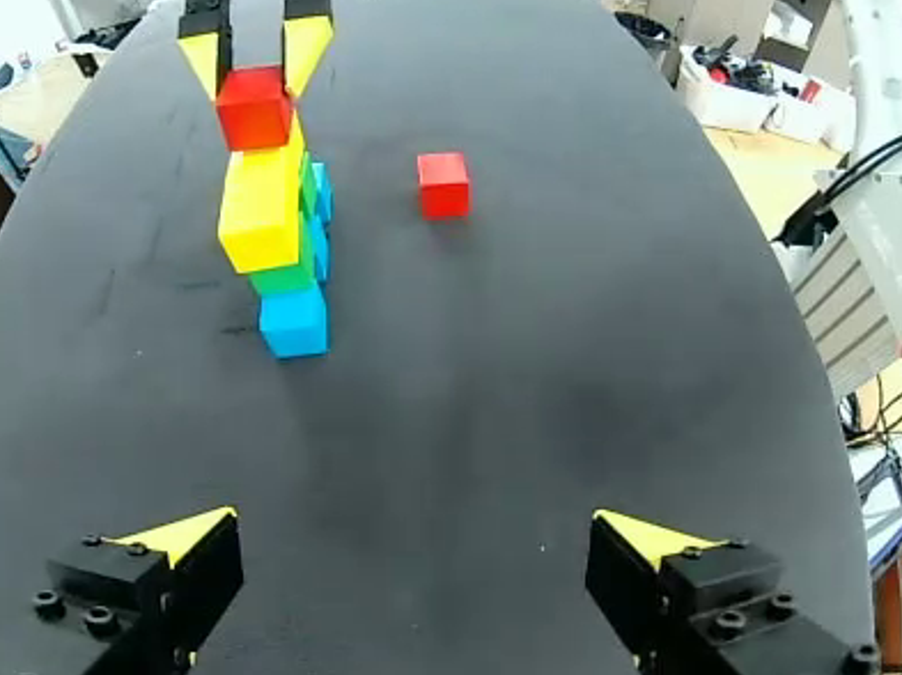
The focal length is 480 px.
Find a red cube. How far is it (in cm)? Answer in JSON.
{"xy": [444, 171], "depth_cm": 28.9}
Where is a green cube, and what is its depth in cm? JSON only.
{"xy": [290, 278], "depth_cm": 23.3}
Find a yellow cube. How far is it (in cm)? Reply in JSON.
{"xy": [255, 226], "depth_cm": 19.5}
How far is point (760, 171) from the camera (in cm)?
144.2
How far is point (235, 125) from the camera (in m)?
0.197
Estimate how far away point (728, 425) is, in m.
0.233
